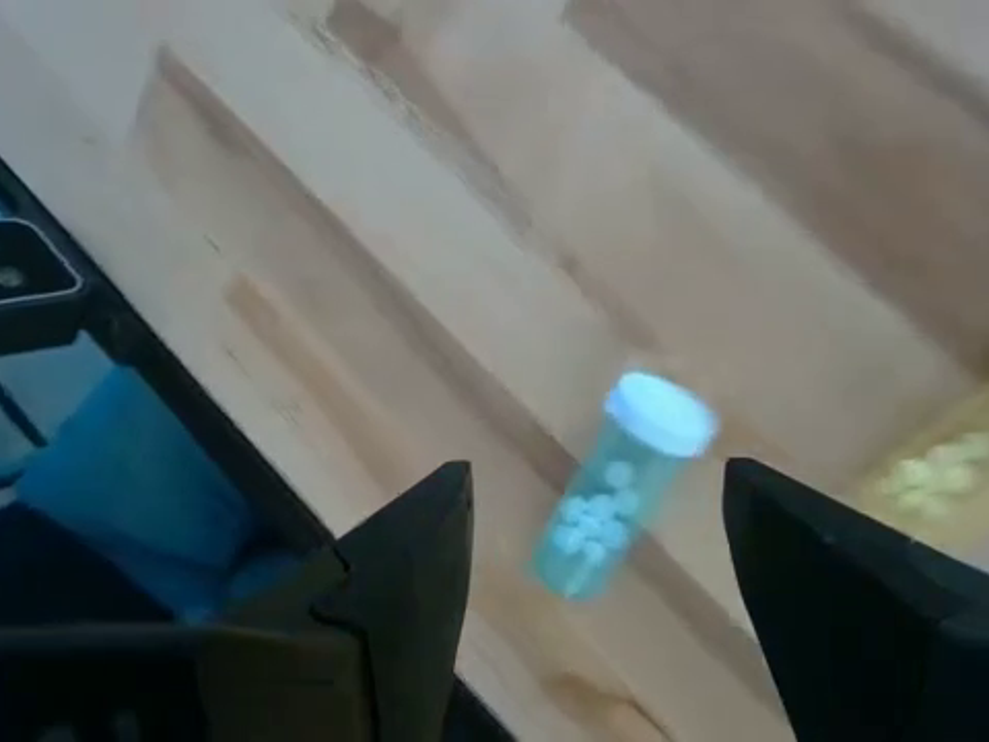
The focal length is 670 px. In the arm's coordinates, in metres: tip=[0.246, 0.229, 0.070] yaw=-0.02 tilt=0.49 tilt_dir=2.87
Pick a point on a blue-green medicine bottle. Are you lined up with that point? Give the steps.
Blue-green medicine bottle: pixel (662, 425)
Spot straight below the gripper: (716, 380)
Gap right in the image ≈ -0.010 m
Gap up in the image ≈ -0.010 m
Image right, in the arm's axes = (cos(yaw), sin(yaw)) = (cos(-0.02), sin(-0.02)) = (1.000, -0.020)
Image up, in the arm's axes = (-sin(yaw), cos(yaw)) = (0.020, 1.000)
Move = gap right × image right + gap up × image up = -0.010 × (1.000, -0.020) + (-0.010) × (0.020, 1.000) = (-0.010, -0.010) m
Goal = tip + move = (0.246, 0.229) + (-0.010, -0.010) = (0.236, 0.219) m
Length of the move = √((-0.010)² + (-0.010)²) = 0.014 m
Lined up (within 0.02 m)? 0.014 < 0.02, so yes
